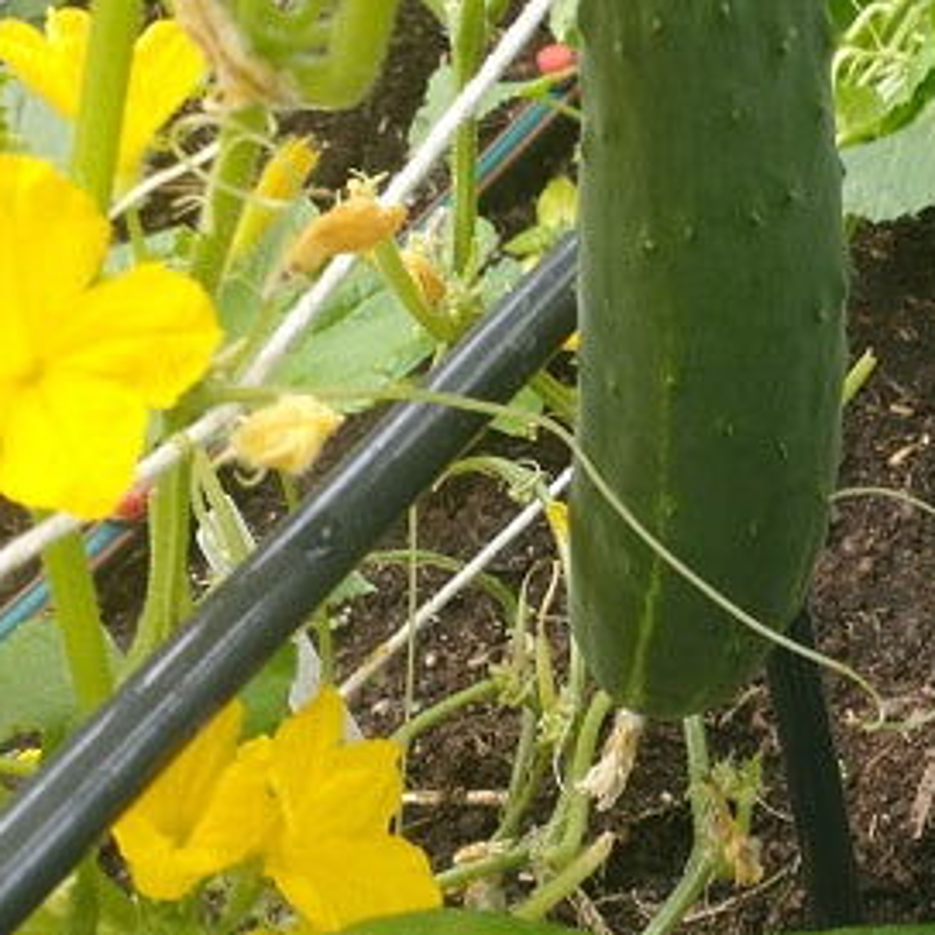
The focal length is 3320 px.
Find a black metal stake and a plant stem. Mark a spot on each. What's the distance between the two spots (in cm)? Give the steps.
Black metal stake: pixel (816, 782), depth ≈ 78.8 cm
Plant stem: pixel (77, 620), depth ≈ 60.6 cm
Offset in the image plane ≈ 15.9 cm
Depth offset = 78.8 - 60.6 = 18.2 cm
Total distance = sqrt(offset in the image plane^2 + depth offset^2) = sqrt(15.9^2 + 18.2^2) = 24.2 cm
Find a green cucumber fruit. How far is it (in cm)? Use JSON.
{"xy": [696, 132], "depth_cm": 57.1}
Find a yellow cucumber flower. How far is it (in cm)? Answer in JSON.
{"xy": [1, 352], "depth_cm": 49.0}
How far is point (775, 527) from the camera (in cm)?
62.9
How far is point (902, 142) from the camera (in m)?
1.031
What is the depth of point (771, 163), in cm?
58.2
